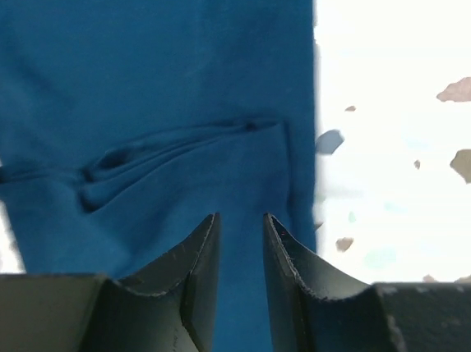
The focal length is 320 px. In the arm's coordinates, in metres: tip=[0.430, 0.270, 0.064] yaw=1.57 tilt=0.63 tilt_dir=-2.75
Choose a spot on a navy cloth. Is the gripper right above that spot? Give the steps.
Navy cloth: at (146, 107)
Spot straight below the gripper: (257, 197)
Offset right in the picture ~ -0.067 m
Offset up in the picture ~ 0.047 m
Picture right, in the arm's axes = (cos(yaw), sin(yaw)) = (cos(1.57), sin(1.57)) = (0.001, 1.000)
Picture up, in the arm's axes = (-sin(yaw), cos(yaw)) = (-1.000, 0.001)
Move = offset right * picture right + offset up * picture up = -0.067 * (0.001, 1.000) + 0.047 * (-1.000, 0.001) = (-0.047, -0.067) m
Target = tip + move = (0.430, 0.270) + (-0.047, -0.067) = (0.383, 0.203) m
Distance to move = sqrt((-0.047)**2 + (-0.067)**2) = 0.082 m
Lined up (within 0.02 m)? 0.082 >= 0.02, so no
